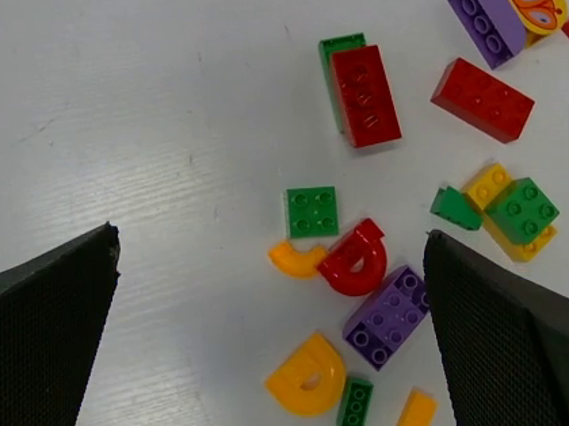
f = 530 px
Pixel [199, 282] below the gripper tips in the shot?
Yes.
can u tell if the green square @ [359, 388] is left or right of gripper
Right!
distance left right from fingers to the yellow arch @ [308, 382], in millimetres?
Best guess: 18 millimetres right.
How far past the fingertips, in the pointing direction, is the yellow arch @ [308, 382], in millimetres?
About 33 millimetres.
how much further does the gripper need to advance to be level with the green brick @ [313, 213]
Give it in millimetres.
Approx. 117 millimetres.
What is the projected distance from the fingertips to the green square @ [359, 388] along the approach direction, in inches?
Estimated 1.2 inches.
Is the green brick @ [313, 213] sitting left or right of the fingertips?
Right for the green brick @ [313, 213].
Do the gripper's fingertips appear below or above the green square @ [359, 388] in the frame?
In the frame, the gripper's fingertips are above the green square @ [359, 388].
